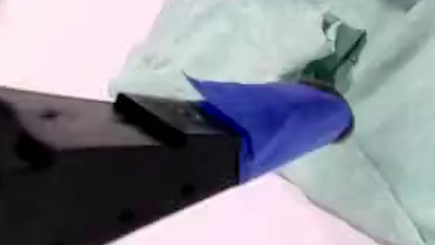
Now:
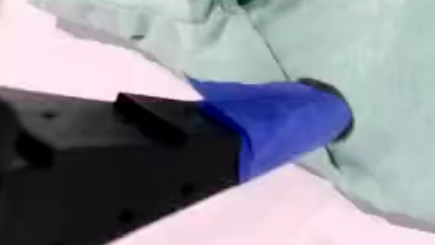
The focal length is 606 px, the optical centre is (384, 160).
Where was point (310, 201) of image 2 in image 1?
out of view
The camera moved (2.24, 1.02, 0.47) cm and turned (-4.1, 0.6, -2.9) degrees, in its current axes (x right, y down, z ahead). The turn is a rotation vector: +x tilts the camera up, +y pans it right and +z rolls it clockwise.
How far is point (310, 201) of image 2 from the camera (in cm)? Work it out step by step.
Same point in image 1: out of view, so can't triangulate
Estimated depth ≈ 17.6 cm
